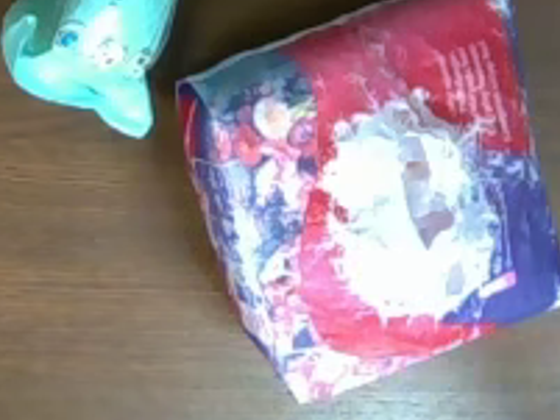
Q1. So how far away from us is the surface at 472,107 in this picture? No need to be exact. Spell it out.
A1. Thirteen inches

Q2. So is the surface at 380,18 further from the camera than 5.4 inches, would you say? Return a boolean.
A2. True

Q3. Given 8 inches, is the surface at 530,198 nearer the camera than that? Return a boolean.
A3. False

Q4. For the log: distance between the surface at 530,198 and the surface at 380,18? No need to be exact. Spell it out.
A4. Four inches

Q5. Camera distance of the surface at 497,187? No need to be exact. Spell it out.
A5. Fourteen inches

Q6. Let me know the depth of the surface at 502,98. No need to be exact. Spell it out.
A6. Fourteen inches

